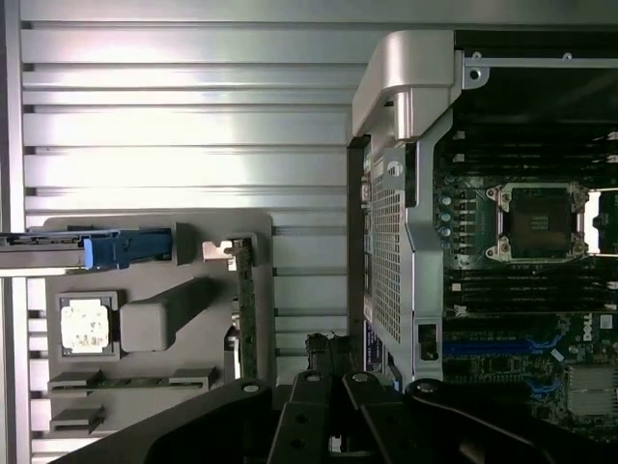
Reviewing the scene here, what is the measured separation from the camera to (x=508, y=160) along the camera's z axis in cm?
35.3

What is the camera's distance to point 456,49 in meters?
0.204

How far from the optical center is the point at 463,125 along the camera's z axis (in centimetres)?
34.4

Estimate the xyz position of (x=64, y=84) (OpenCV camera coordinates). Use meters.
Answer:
(-0.237, -0.148, 0.366)

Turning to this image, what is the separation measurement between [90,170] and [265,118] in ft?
0.583

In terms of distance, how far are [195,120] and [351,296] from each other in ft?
0.740

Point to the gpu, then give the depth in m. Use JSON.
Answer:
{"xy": [245, 309], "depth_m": 0.303}

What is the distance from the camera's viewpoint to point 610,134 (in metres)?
0.341

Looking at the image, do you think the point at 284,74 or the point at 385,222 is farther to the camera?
the point at 284,74

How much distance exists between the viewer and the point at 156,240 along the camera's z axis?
29.6 centimetres

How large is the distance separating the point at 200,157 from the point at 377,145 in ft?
0.558

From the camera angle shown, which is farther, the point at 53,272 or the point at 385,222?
the point at 385,222

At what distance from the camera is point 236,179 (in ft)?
1.208

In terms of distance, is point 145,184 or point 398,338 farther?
point 145,184

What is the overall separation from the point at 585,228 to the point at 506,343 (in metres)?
0.130

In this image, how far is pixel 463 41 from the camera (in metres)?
0.202

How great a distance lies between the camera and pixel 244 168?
36.8 cm

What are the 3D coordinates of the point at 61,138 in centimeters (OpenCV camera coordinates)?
(-24.0, -9.5, 36.6)
